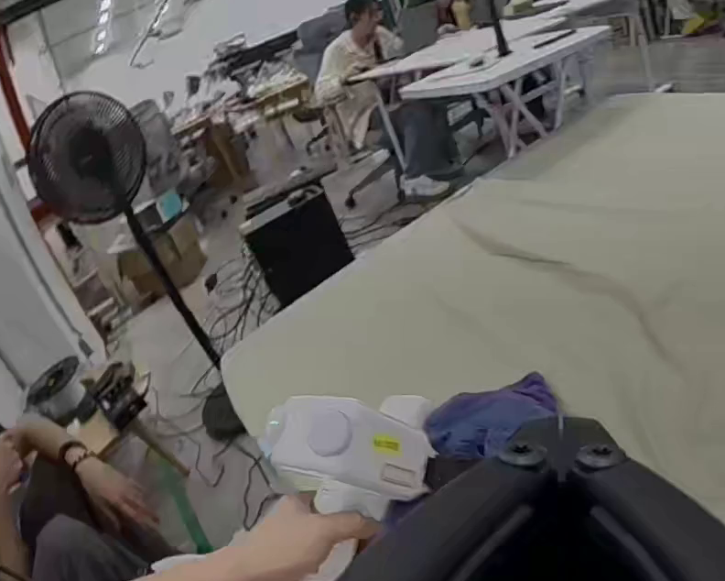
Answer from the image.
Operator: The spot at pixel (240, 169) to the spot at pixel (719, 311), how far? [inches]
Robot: 197.2 inches.
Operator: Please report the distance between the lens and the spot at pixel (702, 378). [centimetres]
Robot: 51.7 centimetres.
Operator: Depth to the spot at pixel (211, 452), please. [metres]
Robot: 1.723 metres.
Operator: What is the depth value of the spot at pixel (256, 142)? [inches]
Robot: 220.7 inches.
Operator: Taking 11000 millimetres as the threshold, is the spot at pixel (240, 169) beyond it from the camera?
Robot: Nope.
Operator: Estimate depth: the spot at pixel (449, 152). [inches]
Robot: 107.5 inches.
